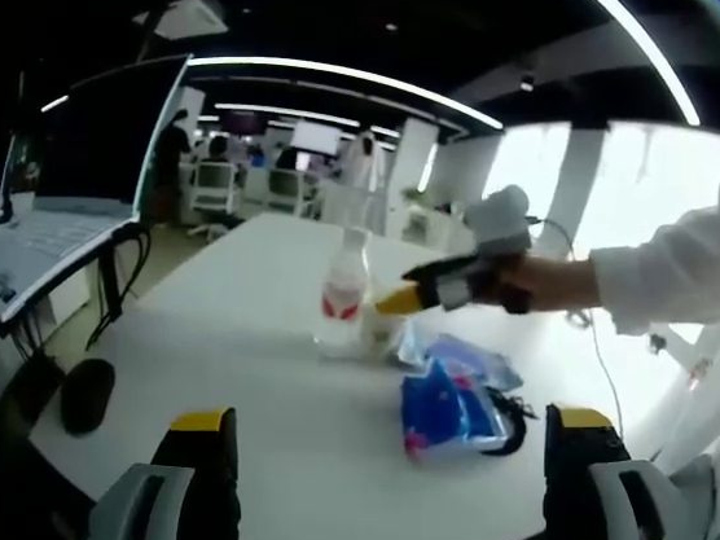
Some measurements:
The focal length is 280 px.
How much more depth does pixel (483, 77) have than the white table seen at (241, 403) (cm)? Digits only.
243.5
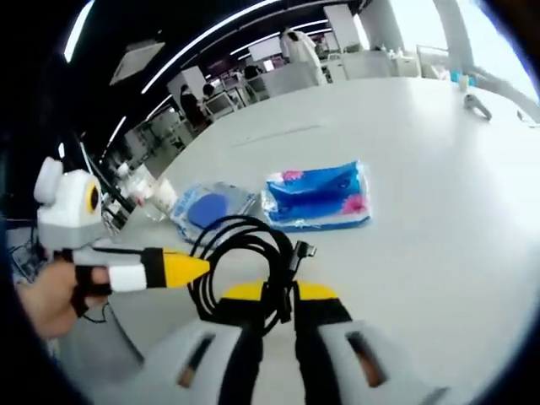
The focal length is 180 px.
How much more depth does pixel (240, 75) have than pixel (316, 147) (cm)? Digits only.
257.2
